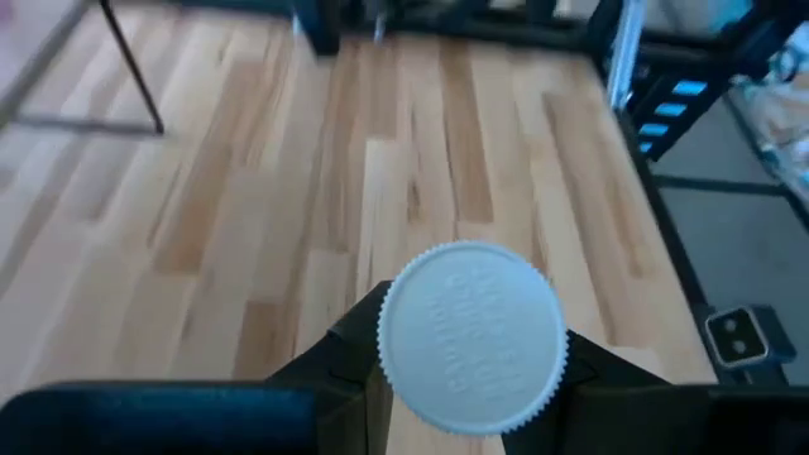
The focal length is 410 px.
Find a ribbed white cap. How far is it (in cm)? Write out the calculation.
Location: (472, 336)
Endpoints: (378, 328), (567, 349)
Size in the image = sqrt((567 - 378)^2 + (349 - 328)^2) = 190 px
Physical size: about 2.8 cm
Depth = focal length * physical size / size in the image = 410 * 2.8 / 190 = 6.0 cm
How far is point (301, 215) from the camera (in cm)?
38.3
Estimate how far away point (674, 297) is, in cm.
39.2
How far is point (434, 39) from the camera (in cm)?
56.3
